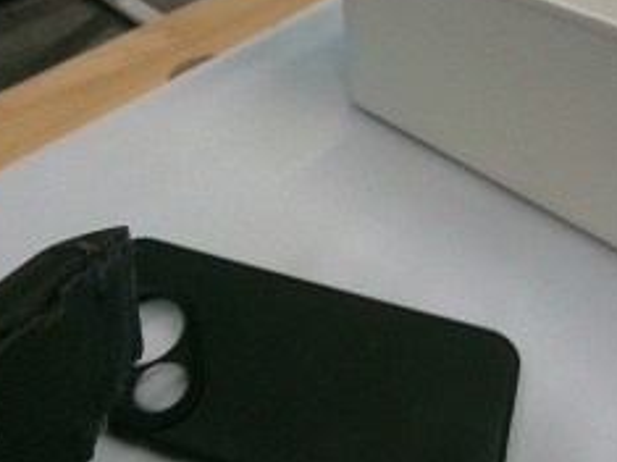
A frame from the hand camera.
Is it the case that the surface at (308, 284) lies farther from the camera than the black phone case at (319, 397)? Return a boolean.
True
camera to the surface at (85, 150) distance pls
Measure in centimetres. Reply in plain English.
Measured from the camera, the surface at (85, 150) is 29.6cm away.
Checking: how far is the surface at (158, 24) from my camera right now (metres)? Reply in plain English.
From the lens, the surface at (158, 24) is about 0.417m away.
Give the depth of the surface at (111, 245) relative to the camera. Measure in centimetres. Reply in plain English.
The camera sees the surface at (111, 245) at a depth of 8.4cm.
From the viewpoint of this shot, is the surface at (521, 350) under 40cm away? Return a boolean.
True
